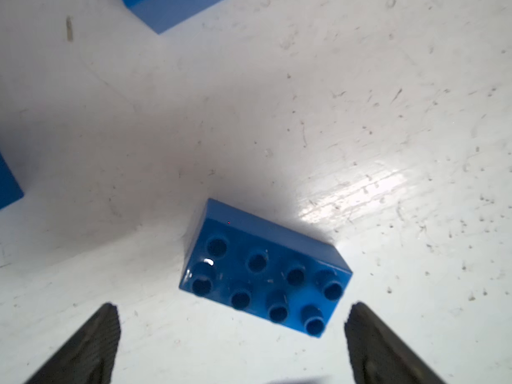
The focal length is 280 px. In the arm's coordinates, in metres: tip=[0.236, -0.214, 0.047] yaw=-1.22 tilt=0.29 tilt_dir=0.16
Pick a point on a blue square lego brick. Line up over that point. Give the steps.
Blue square lego brick: at (262, 269)
Where the gripper would land: (229, 288)
Offset right in the image ≈ 0.014 m
Offset up in the image ≈ 0.008 m
Image right, in the arm's axes = (cos(yaw), sin(yaw)) = (cos(-1.22), sin(-1.22)) = (0.344, -0.939)
Image up, in the arm's axes = (-sin(yaw), cos(yaw)) = (0.939, 0.344)
Move = offset right · image right + offset up · image up = 0.014 · (0.344, -0.939) + 0.008 · (0.939, 0.344) = (0.012, -0.010) m
Target = tip + move = (0.236, -0.214) + (0.012, -0.010) = (0.248, -0.224) m
Distance to move = √(0.012² + (-0.010)²) = 0.016 m
Already lined up (within 0.02 m)? 0.016 < 0.02, so yes
